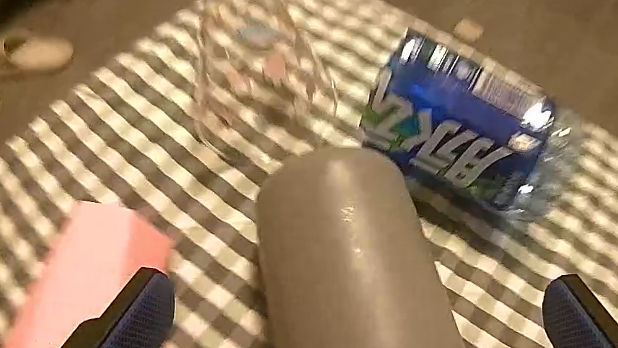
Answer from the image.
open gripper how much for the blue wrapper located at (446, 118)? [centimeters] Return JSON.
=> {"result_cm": 5.9}
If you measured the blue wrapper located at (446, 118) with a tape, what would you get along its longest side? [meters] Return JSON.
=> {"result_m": 0.086}
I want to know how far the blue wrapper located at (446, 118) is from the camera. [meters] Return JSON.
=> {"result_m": 0.204}
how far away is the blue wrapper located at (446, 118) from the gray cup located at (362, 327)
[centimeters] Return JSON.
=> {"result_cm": 10.8}
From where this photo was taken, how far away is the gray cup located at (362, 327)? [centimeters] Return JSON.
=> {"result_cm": 13.2}
